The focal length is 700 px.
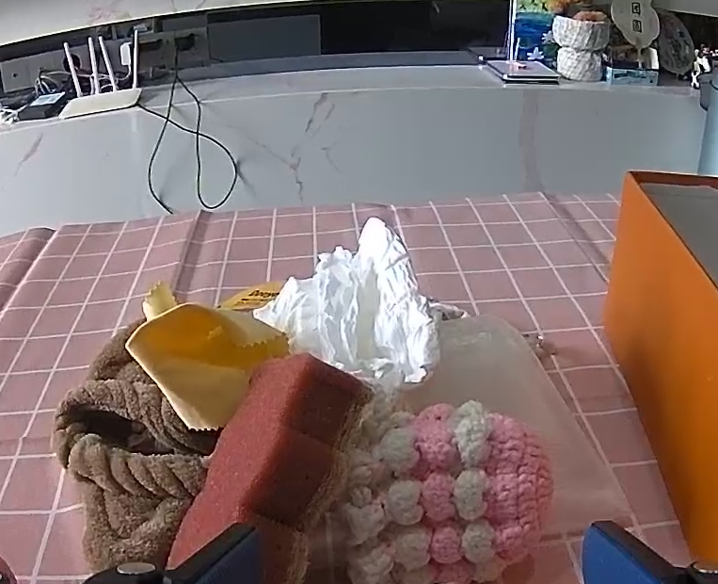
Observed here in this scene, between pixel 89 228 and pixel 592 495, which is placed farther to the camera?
pixel 89 228

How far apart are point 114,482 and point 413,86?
4.615 ft

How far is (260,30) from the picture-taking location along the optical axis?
5.645 feet

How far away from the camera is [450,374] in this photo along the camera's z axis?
1.219 feet

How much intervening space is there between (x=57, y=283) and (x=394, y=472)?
0.427m

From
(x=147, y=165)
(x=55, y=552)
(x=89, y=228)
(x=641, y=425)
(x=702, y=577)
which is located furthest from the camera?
(x=147, y=165)

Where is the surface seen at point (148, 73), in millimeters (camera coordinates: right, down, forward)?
(-542, -565, 1691)

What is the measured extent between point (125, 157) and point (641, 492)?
58.70 inches

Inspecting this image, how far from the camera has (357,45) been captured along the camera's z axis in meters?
1.757

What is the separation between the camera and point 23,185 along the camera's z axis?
5.217ft

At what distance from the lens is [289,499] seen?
253mm

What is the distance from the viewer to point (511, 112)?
1.601 meters

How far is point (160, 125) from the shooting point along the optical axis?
1.558m

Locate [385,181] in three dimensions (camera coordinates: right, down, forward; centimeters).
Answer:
(6.0, -26.4, 166.8)

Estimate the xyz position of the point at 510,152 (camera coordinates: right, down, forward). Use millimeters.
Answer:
(358, -341, 1649)

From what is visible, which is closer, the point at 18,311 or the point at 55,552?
the point at 55,552

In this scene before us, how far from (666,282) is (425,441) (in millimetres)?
167

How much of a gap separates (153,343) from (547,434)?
20.1 centimetres

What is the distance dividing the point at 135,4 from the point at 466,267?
4.826 feet

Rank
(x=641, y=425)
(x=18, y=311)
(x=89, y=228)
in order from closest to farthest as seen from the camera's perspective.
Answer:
(x=641, y=425) < (x=18, y=311) < (x=89, y=228)

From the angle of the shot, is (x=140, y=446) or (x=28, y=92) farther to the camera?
(x=28, y=92)

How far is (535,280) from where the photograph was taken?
0.544 metres

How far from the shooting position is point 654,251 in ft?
1.209
